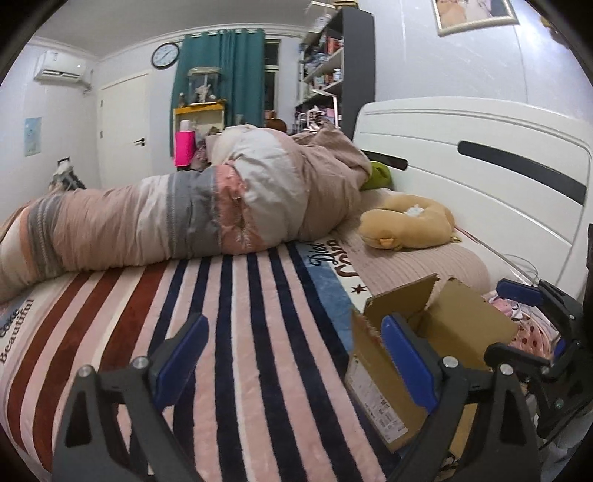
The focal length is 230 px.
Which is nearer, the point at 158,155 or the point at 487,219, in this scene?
the point at 487,219

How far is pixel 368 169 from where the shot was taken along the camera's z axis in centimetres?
72.6

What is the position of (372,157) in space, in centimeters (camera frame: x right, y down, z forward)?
(44.5, -54.0, 118.1)

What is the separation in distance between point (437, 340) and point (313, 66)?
240.4 cm

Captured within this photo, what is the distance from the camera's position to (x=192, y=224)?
1.836ft

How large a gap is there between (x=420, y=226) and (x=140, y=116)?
3.300 meters

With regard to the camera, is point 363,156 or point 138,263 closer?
point 138,263

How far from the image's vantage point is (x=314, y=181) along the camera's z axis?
2.005ft

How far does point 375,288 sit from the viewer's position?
492 mm

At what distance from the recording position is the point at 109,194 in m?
0.500

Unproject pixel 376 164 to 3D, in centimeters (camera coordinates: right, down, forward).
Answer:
(35.7, -38.1, 90.6)

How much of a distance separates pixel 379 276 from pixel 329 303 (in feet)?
0.437

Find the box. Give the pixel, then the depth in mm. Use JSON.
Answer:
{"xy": [456, 326], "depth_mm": 249}

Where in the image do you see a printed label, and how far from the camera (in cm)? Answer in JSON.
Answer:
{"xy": [382, 400], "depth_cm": 20.4}

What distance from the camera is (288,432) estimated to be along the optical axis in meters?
0.237

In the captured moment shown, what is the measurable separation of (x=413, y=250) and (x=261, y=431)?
0.523 m

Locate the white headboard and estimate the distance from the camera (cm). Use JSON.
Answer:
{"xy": [482, 163], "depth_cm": 52.2}

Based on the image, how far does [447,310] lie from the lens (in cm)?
27.2

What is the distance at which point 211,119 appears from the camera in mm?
2290

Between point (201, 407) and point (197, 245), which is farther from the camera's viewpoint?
point (197, 245)
